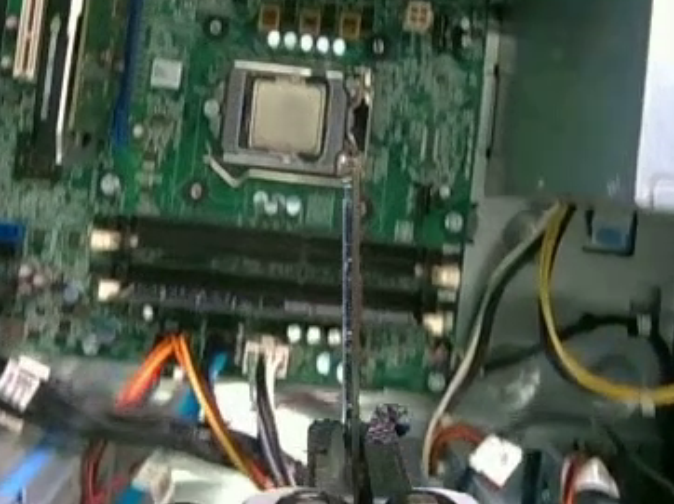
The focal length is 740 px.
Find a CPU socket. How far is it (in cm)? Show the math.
Location: (285, 112)
Edges: (223, 111), (345, 125)
Size in the image = √((345 - 223)² + (125 - 111)²) = 123 px
True size ≈ 5.5 cm
Distance = focal length × true size / size in the image = 740 × 5.5 / 123 = 33.1 cm
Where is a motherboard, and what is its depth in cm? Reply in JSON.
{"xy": [190, 30], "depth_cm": 33.8}
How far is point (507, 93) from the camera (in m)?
0.334
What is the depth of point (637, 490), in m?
0.285
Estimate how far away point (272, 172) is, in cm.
33.4
